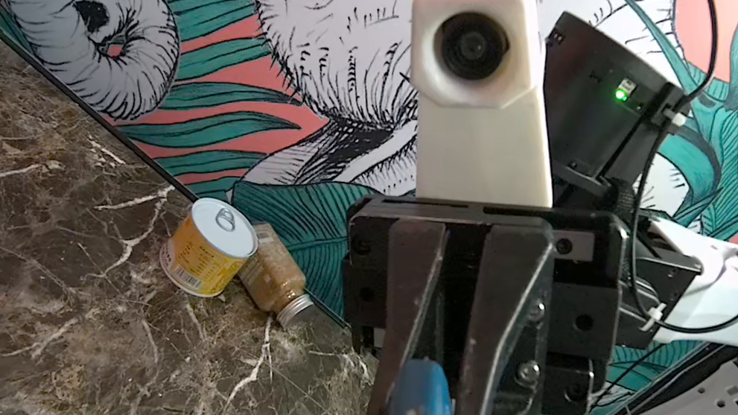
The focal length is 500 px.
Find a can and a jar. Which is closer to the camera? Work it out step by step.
Can: pixel (210, 246), depth ≈ 48.6 cm
Jar: pixel (275, 280), depth ≈ 55.2 cm
Depths: 48.6 < 55.2
Closer: can
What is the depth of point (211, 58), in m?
0.637
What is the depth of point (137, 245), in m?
0.504
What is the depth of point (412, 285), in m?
0.148
